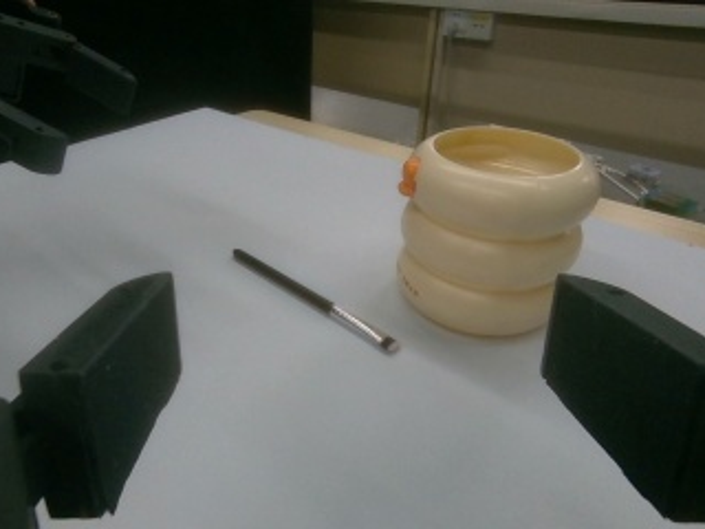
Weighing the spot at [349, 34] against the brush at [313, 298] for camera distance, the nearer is the brush at [313, 298].
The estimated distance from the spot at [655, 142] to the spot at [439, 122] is 2.2 feet.
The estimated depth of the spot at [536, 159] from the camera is 1.0 feet.
